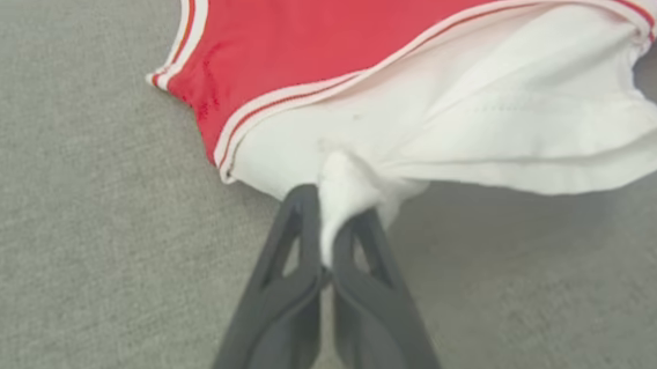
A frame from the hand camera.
1. depth from camera for the surface at 612,334
[mm] Leave out the unit.
164
2. depth from camera for the surface at 80,170
[mm] Leave out the unit.
235
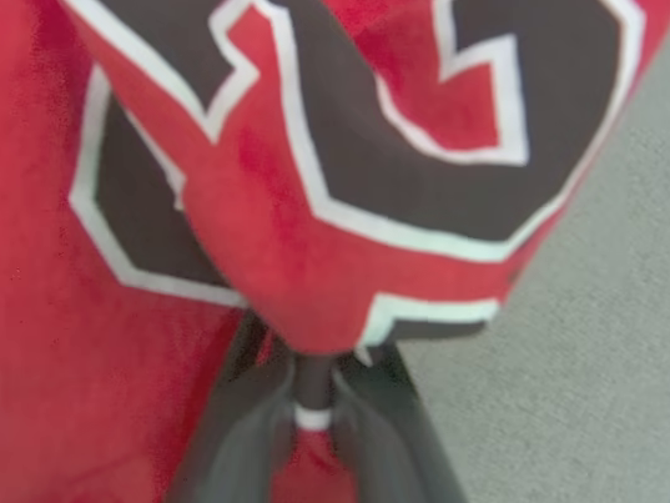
3. depth from camera for the surface at 668,251
[mm] Leave out the unit.
267
4. depth from camera for the surface at 21,489
[mm] Leave out the unit.
150
